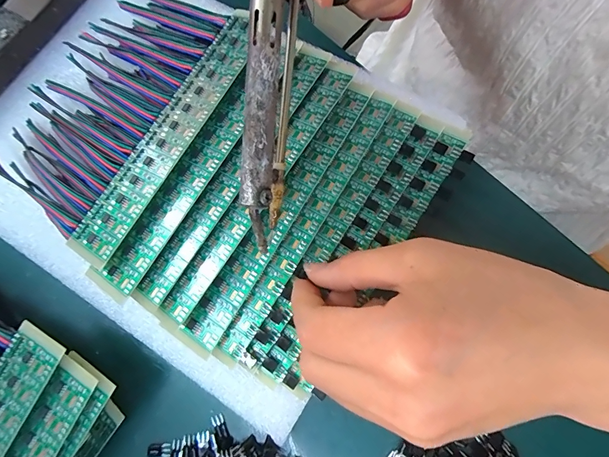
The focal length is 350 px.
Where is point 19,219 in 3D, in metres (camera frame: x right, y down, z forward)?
(-0.176, -0.005, 0.217)

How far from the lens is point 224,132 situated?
0.620ft

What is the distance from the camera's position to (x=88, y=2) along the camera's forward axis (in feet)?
0.836

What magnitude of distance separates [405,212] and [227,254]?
97 mm

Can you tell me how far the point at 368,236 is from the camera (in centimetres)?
18.8

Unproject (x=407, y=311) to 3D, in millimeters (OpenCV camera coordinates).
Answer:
(33, 26, 111)

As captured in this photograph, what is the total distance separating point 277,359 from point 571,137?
0.776 feet

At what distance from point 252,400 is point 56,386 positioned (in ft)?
0.301

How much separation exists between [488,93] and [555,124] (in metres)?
0.059

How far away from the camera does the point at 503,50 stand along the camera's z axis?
0.228 m

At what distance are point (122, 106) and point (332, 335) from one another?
183 millimetres

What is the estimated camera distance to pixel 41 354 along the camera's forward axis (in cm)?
16.7

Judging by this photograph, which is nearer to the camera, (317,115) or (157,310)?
(157,310)

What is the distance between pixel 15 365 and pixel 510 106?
13.26 inches

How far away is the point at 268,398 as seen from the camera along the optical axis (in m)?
0.179

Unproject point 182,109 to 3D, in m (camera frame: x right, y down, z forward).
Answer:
(-0.067, -0.065, 0.193)

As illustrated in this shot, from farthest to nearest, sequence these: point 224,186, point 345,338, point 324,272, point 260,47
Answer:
point 224,186 → point 324,272 → point 260,47 → point 345,338

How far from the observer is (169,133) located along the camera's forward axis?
0.190 m

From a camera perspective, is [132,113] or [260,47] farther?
[132,113]

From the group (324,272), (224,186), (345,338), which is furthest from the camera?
(224,186)

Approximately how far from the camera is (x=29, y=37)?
0.237 meters

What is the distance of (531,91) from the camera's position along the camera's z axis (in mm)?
235

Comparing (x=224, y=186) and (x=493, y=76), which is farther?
(x=493, y=76)
